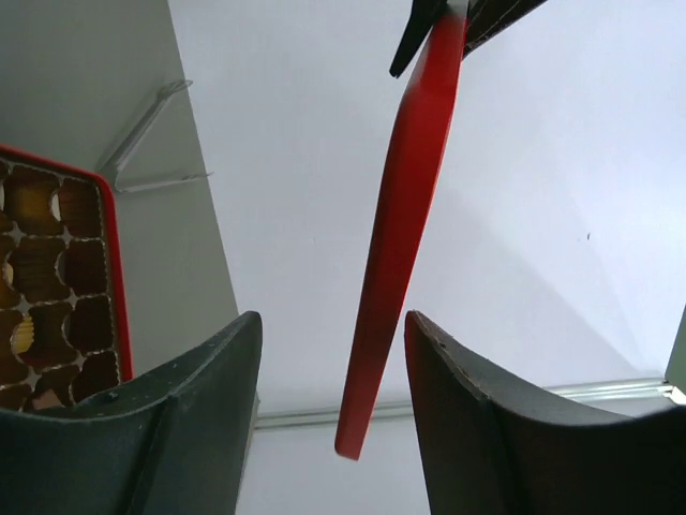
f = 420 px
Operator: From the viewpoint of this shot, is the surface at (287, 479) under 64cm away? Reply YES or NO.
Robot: NO.
